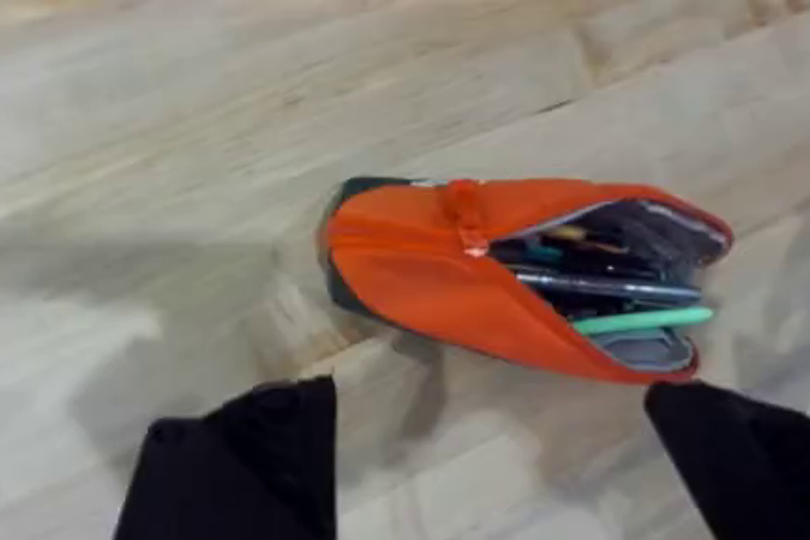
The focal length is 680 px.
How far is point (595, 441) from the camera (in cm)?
45.9
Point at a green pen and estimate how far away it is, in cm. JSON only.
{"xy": [646, 324], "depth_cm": 40.9}
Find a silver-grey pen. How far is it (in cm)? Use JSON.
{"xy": [608, 288], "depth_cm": 40.0}
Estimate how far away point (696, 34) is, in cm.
47.5
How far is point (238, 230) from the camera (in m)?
0.390
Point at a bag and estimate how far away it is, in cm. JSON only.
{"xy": [427, 281], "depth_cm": 34.7}
